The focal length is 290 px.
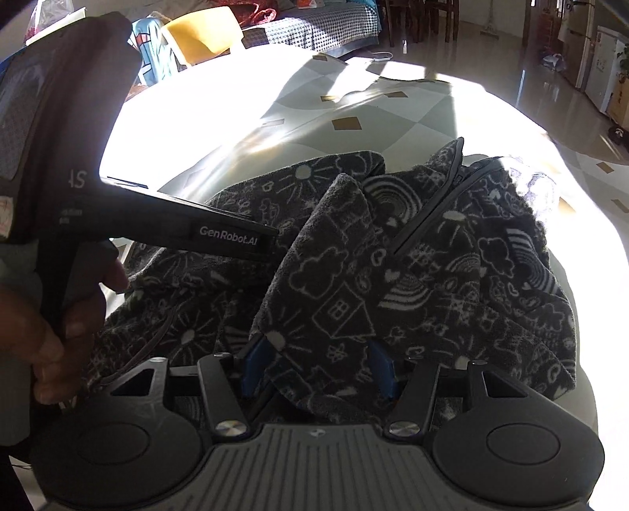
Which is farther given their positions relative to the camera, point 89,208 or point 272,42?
point 272,42

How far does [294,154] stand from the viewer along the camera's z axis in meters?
0.398

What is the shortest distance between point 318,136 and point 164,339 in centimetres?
35.7

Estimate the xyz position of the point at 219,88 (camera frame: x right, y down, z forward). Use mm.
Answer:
(-210, -377, 567)

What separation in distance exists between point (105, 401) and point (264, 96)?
636mm

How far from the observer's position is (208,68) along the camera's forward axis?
0.597 meters

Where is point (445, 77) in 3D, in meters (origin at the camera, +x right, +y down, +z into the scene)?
(0.676, -0.946, 1.247)

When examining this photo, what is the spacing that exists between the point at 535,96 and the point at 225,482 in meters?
2.046

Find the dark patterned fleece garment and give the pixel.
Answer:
(394, 255)

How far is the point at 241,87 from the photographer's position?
0.576m

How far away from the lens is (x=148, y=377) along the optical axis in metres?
0.078

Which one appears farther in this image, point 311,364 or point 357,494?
point 311,364

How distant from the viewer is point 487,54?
1.715m

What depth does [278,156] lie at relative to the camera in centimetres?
40.6

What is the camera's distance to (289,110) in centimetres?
53.5

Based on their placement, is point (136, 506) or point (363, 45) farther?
point (363, 45)

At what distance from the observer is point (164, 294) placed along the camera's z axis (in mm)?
221

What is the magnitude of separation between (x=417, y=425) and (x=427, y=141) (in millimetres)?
419
